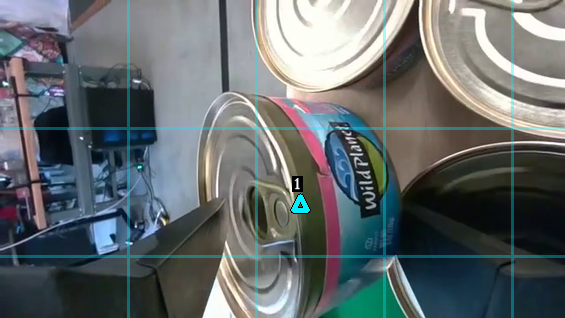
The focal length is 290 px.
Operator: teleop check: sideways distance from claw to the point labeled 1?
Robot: left 0.005 m
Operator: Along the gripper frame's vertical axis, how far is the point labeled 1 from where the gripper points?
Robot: up 0.014 m
